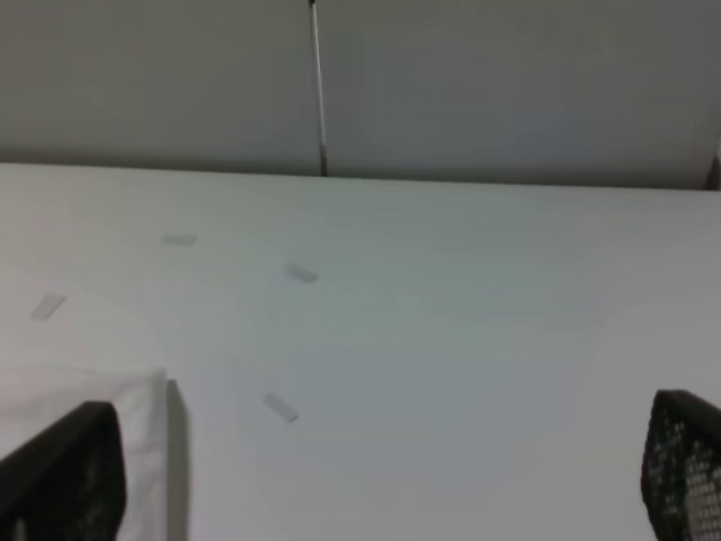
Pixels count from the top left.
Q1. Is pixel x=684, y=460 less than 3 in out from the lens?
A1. No

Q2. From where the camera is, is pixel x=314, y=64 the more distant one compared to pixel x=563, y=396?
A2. Yes

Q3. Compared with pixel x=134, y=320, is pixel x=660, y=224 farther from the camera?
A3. Yes

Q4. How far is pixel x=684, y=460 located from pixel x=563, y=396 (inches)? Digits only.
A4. 14.0

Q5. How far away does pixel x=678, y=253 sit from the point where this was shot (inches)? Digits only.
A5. 22.4

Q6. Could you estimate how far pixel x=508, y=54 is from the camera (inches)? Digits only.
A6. 24.3

